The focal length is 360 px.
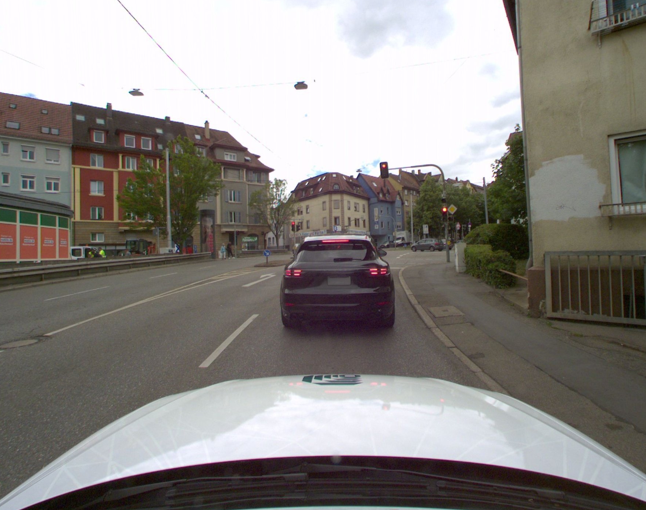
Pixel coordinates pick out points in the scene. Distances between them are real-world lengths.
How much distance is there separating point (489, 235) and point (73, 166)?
155ft

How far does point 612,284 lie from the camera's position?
5.60m

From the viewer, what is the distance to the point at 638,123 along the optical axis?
5420 millimetres

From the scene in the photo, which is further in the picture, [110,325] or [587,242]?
[110,325]

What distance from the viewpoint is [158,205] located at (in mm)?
29089

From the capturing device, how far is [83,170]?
4354 centimetres

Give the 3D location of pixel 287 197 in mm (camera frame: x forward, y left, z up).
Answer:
(49707, 4921, 8011)

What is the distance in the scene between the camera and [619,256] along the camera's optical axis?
5.51 metres

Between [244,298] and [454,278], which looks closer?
[244,298]

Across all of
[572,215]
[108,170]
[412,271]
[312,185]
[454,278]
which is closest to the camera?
[572,215]

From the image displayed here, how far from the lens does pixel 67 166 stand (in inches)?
1672

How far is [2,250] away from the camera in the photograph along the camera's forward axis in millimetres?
14957

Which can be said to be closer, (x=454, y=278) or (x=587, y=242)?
(x=587, y=242)

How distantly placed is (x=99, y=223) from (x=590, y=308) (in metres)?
50.5

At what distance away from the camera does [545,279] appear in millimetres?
6041

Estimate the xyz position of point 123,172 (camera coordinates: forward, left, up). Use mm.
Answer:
(45321, 25453, 10450)

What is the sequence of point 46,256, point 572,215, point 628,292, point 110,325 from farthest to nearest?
point 46,256 > point 110,325 > point 572,215 > point 628,292

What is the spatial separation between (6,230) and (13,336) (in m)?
12.4

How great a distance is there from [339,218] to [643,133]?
6380cm

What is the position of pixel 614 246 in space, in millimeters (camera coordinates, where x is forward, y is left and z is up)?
(5659, -4669, 134)

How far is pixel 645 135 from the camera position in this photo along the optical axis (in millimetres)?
5494

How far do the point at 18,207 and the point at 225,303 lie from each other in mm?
13316

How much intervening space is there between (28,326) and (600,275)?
1020cm
